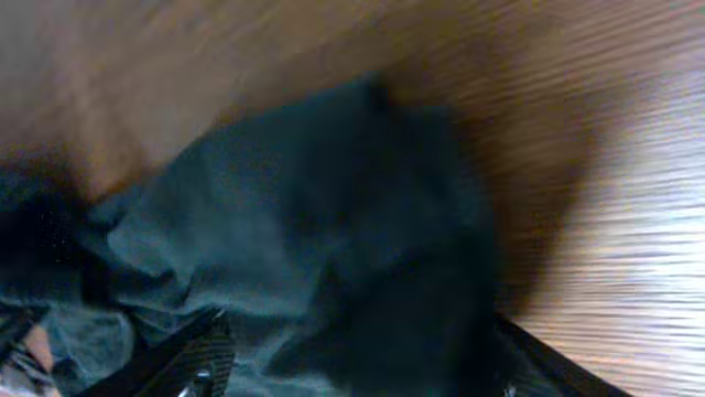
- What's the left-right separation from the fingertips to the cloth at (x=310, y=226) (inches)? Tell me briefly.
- 0.4 inches left, more or less.
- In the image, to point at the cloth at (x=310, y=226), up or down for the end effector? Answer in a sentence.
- The answer is up.
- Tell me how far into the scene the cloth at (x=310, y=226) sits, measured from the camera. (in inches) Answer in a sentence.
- Its depth is about 3.8 inches.
